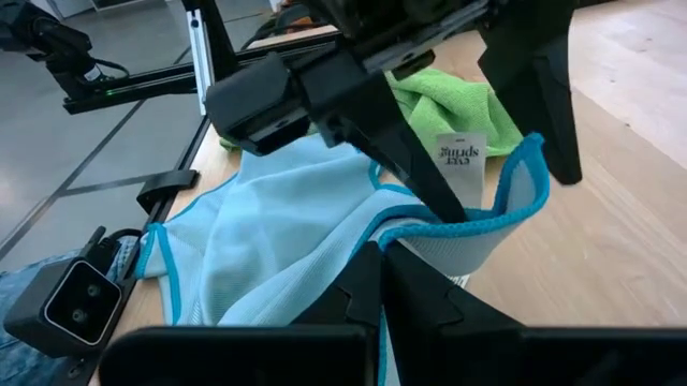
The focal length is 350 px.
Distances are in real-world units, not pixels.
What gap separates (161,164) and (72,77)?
1.56 metres

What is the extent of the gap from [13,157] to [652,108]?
3.35 m

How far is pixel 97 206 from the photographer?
5.845 ft

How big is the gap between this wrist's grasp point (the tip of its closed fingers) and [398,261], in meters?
0.02

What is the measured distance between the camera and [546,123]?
0.452ft

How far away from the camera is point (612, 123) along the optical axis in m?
0.30

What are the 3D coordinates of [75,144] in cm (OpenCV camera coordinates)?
(-188.1, -35.3, 240.3)

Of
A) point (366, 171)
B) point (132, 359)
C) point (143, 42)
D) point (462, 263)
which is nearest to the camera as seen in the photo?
point (132, 359)

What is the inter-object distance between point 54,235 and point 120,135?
3.083ft

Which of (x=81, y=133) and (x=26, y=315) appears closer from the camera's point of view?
(x=26, y=315)

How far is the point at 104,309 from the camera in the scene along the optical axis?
9.06 inches

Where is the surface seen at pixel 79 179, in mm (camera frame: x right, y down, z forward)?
(-1561, -89, 2028)

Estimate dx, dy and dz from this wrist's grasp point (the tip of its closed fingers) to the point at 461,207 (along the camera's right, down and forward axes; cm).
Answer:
(3.6, -1.3, 3.2)

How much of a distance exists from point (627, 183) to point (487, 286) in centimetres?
14.0

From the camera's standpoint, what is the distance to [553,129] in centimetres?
13.5

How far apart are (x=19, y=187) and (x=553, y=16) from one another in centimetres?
284.7

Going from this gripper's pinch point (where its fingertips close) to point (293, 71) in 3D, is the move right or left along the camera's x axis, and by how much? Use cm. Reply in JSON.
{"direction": "left", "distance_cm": 3.0}

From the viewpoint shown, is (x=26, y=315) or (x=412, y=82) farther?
(x=412, y=82)

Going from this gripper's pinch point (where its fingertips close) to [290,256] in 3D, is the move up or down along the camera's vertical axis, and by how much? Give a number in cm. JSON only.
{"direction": "down", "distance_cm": 2.4}

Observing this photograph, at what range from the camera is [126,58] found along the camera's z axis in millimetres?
3365

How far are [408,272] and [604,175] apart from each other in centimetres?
25.9

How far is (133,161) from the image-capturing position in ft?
6.79

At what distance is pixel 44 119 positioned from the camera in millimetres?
2855

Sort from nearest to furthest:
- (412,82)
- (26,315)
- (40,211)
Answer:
(26,315) < (412,82) < (40,211)

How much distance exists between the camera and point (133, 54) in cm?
341.4

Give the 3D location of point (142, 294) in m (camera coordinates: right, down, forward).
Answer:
(-0.151, 0.074, 0.257)

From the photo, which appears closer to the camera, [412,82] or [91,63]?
[412,82]
